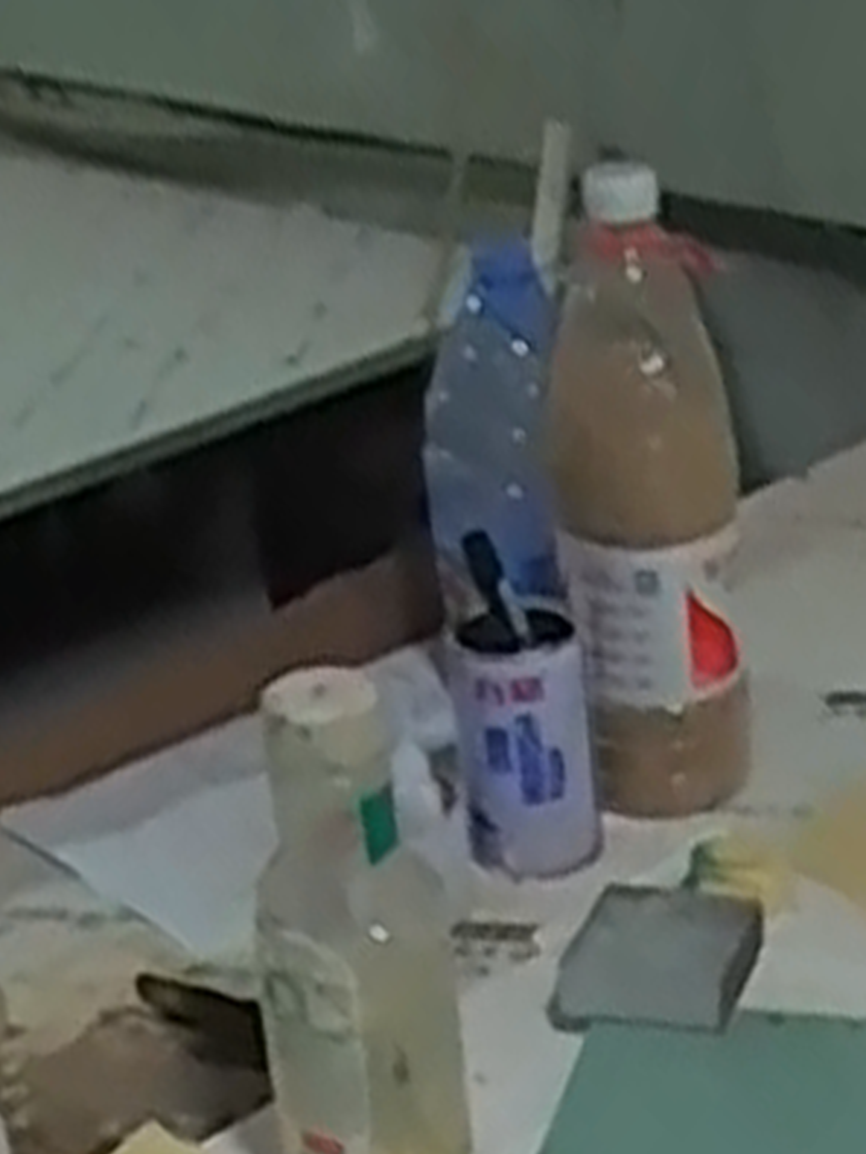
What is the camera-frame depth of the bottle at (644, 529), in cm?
102.7
